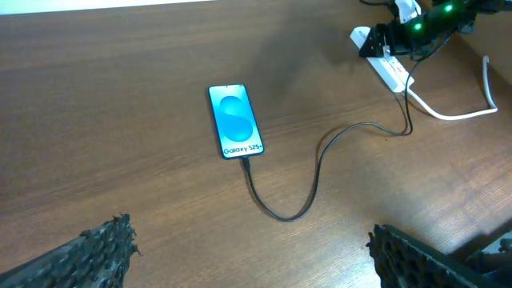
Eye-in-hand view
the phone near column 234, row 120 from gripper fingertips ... 39.8cm
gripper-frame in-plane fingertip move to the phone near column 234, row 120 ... 4.1cm to the left and 10.0cm down
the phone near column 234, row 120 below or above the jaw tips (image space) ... above
